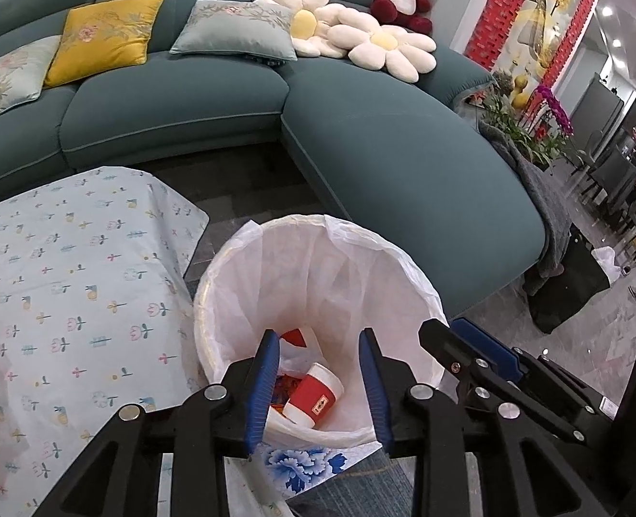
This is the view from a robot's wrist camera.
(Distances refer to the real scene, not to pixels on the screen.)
Now find how far point [231, 439] is from point [336, 143]. Tell me briefly.
The 3D distance between point [336, 143] and point [231, 439] comes to 66.7 cm.
the depth at point [449, 20]? Tell me briefly.
Looking through the camera, point [449, 20] is about 112.0 cm away.
From the camera's point of view, which is nearer: point [317, 92] or point [493, 307]? Use a full sentence.
Between point [317, 92] and point [493, 307], the one that comes first in depth is point [317, 92].
depth from camera for point [370, 278]
Tell me briefly.
From the lens, point [370, 278] is about 36.7 cm away.
How far off is point [329, 341] from whoever took this picture? Use a full sentence.
From where the picture was taken, point [329, 341] is about 46.3 cm away.
